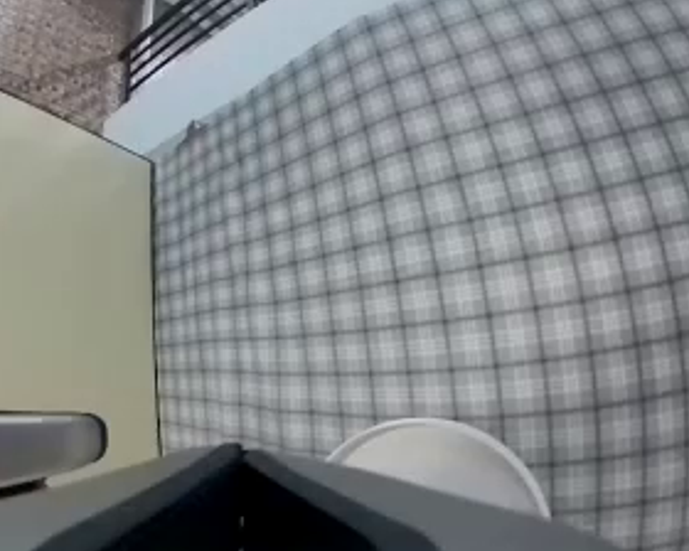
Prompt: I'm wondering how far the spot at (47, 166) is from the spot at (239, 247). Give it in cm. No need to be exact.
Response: Close to 62 centimeters.

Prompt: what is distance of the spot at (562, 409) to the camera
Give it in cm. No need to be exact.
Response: 57 centimeters, roughly.

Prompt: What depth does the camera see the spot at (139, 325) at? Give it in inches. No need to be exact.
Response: Somewhere near 42 inches.

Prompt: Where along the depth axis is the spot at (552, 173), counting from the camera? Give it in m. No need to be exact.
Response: It's 0.62 meters away.

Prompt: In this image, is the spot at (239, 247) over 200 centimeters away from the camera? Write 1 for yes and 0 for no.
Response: 0

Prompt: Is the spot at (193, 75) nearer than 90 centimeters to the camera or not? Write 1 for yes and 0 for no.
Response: 0

